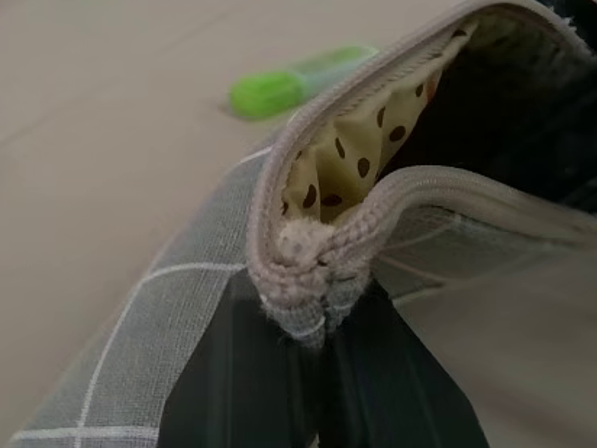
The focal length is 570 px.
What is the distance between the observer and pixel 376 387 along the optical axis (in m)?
0.065

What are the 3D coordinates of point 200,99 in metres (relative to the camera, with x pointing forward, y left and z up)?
(0.329, 0.057, 0.072)

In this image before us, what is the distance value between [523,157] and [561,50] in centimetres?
2.9

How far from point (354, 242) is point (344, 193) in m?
0.026

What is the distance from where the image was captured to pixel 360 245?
73 millimetres

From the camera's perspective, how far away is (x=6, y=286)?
7.90 inches

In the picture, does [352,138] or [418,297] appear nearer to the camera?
[352,138]

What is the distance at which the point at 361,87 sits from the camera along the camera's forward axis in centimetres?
10.1

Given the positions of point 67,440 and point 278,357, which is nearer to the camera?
point 278,357

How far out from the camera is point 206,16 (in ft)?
1.450

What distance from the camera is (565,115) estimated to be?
0.518ft

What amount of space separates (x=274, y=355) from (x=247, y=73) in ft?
1.036

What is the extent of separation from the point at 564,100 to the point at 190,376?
0.436 ft

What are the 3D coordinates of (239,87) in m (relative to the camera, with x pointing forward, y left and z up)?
(0.311, 0.032, 0.074)

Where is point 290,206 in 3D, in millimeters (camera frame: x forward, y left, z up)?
(82, 1, 2)

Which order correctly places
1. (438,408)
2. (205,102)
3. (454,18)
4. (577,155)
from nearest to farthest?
(438,408) → (454,18) → (577,155) → (205,102)

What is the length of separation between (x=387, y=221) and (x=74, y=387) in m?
0.086

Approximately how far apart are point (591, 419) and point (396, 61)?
135mm

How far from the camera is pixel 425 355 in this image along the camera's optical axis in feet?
0.230

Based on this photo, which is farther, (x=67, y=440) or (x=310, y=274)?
(x=67, y=440)

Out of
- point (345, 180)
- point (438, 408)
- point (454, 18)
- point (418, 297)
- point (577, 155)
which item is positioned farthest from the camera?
point (418, 297)

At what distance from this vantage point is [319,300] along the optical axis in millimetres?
71

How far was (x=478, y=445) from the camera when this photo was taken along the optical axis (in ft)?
0.208
